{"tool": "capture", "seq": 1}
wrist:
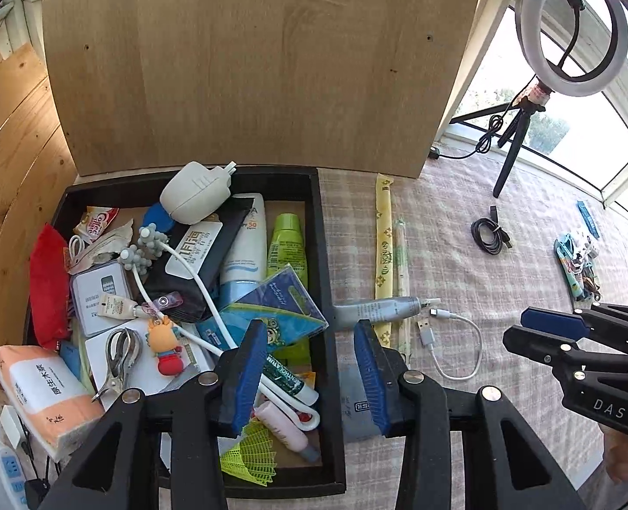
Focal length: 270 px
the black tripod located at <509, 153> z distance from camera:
336 mm.
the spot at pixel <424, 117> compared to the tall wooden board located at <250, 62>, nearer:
The tall wooden board located at <250, 62>.
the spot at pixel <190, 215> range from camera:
234 mm.
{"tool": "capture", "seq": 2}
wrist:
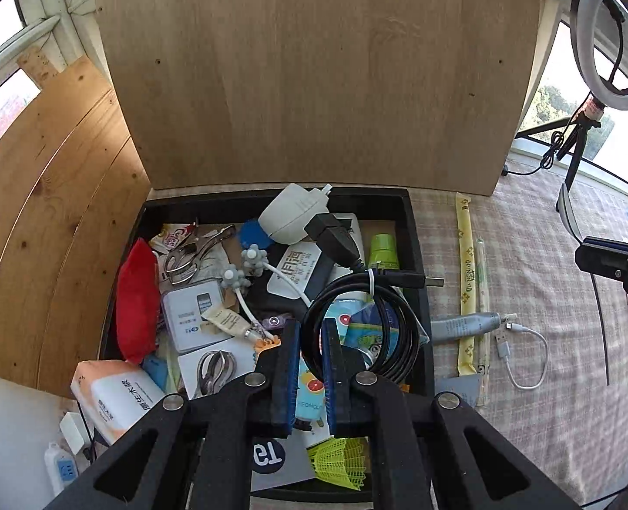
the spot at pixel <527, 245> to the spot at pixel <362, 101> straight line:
308 mm.
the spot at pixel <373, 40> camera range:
209 mm.
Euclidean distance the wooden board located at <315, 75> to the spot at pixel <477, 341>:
347 mm.
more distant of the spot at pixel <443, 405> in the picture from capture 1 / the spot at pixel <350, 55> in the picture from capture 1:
The spot at pixel <350, 55> in the picture from capture 1.
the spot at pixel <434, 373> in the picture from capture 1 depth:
249 mm.
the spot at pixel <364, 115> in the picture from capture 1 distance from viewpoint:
292 mm.
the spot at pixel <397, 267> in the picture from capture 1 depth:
297 mm.
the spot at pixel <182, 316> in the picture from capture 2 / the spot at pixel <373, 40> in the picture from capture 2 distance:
349 mm.
